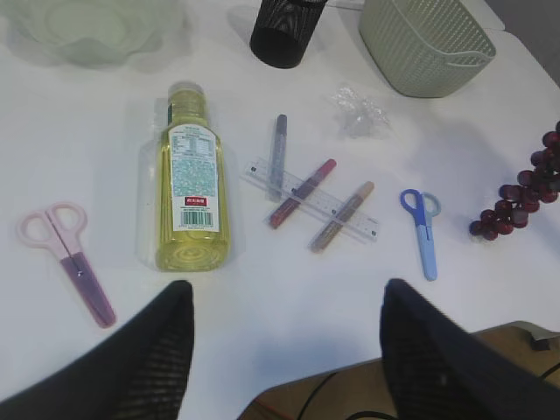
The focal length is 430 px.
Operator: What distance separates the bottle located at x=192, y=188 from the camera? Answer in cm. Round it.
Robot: 37
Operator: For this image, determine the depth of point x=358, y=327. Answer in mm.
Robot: 419
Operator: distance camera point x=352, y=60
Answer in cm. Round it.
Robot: 68
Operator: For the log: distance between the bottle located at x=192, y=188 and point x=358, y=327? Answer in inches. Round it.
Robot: 8
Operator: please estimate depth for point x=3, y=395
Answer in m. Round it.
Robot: 0.30
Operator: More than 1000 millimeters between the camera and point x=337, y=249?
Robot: No.
